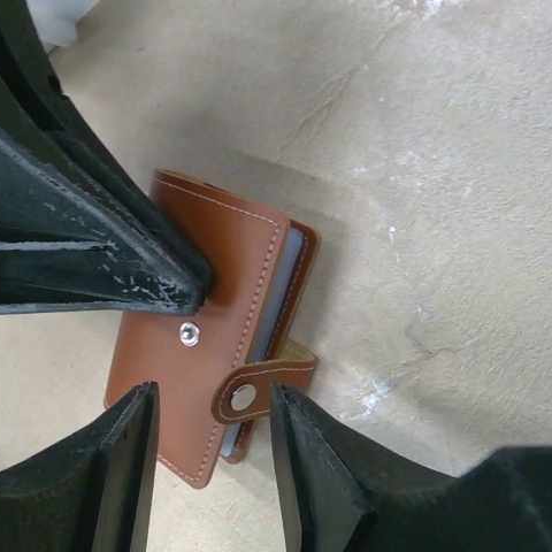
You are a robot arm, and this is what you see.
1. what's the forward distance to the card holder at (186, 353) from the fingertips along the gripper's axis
About 26 mm
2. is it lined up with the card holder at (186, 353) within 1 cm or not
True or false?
False
